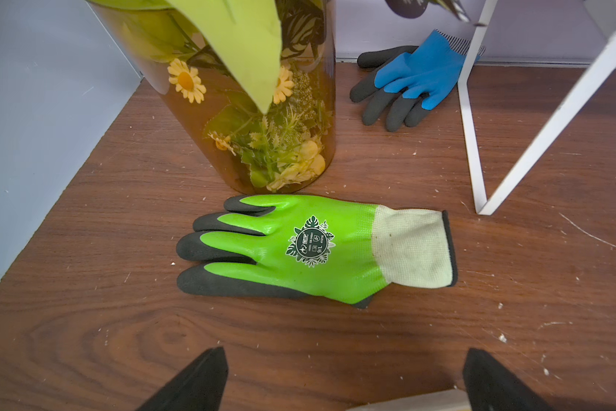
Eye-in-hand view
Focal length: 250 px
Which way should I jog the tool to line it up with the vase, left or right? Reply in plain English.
That's left.
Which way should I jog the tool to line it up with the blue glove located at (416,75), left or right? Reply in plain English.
That's right.
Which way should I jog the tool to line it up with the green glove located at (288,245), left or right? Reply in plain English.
That's left.
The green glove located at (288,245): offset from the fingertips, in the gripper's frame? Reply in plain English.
It's 0.044 m to the left, 0.038 m down and 0.120 m forward in the gripper's frame.
